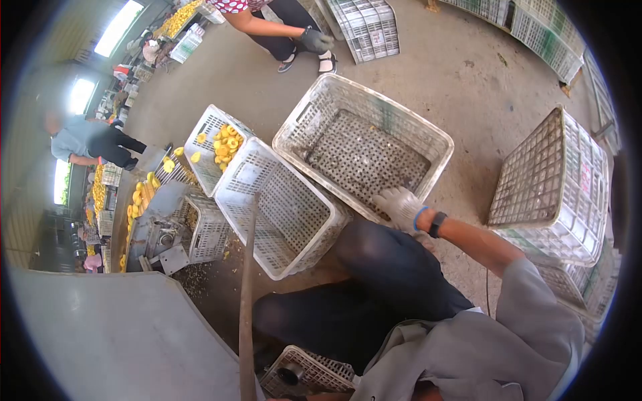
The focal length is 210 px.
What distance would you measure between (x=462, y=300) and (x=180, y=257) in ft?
3.71

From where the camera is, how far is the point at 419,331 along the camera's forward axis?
0.37m

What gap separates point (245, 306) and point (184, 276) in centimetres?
133.6

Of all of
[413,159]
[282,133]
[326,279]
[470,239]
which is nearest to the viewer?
[470,239]

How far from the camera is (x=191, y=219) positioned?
4.382 ft

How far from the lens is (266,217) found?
3.476ft

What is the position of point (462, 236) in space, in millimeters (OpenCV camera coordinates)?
(307, 71, 339)

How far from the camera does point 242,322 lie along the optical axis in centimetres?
32.1

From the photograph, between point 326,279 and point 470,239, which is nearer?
point 470,239

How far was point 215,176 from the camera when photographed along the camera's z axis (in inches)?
43.39

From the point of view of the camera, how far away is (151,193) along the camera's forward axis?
0.85 meters

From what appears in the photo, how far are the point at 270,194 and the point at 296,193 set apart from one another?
156mm

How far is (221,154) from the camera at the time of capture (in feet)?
3.84

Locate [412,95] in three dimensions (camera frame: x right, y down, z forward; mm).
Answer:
(484, -528, 828)

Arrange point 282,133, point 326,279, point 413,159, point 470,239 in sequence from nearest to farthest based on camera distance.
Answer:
point 470,239, point 282,133, point 413,159, point 326,279

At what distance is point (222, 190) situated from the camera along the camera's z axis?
0.89 metres

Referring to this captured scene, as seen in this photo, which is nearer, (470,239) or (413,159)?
(470,239)

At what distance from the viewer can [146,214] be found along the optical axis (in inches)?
27.75

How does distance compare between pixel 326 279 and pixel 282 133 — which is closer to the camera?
pixel 282 133

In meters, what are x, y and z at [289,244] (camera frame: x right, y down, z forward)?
(-0.117, 0.204, 0.968)

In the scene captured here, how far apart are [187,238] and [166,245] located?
42.7 centimetres

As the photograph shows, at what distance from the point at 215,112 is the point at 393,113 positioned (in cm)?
105.1

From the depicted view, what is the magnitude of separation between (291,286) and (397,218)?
26.38 inches
